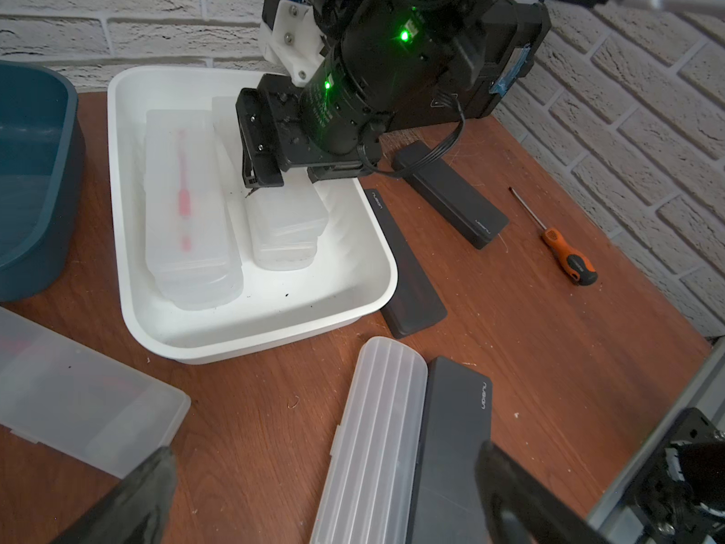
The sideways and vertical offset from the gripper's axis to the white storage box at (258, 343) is 2.2 in to the left and 2.5 in down.
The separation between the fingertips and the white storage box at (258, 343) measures 6.2 in.
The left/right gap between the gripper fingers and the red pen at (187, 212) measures 5.4 in to the left.
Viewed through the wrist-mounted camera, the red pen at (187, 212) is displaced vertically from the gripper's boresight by 0.4 in up.
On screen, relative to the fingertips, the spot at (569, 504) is lower.
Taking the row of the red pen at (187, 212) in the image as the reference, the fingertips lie below it.
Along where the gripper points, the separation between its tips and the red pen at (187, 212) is 9.1 in.
